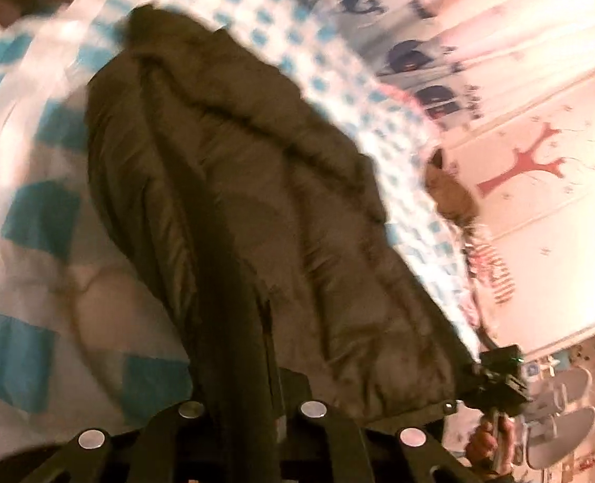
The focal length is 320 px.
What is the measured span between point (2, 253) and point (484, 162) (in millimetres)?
2125

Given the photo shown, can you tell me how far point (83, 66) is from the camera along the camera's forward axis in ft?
0.78

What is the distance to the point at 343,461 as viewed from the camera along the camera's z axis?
60 mm

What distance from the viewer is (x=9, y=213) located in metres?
0.15

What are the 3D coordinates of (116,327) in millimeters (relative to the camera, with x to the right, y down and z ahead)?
(-116, 55, 182)

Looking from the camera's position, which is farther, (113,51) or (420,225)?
(420,225)

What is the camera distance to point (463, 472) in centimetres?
5.3

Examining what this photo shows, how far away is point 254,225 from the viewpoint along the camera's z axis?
314 millimetres

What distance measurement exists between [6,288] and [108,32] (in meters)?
0.33

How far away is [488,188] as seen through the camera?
1672mm

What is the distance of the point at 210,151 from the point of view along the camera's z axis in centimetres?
32.3

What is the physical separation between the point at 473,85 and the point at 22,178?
5.867 ft

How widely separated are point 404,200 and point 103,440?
3.739 feet

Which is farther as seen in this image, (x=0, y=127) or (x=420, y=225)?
(x=420, y=225)

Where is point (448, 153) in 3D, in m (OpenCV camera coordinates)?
(0.943, -0.541, 1.806)

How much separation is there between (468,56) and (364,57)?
54.3 centimetres

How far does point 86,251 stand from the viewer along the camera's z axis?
188 mm

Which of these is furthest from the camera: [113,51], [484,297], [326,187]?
[484,297]

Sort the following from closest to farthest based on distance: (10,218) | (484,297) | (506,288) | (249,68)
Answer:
1. (10,218)
2. (249,68)
3. (484,297)
4. (506,288)

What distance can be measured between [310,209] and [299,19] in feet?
2.39

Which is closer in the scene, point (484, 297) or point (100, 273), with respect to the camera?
point (100, 273)

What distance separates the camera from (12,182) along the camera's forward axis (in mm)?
156

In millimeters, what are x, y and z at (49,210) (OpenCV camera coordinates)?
(-167, -25, 175)
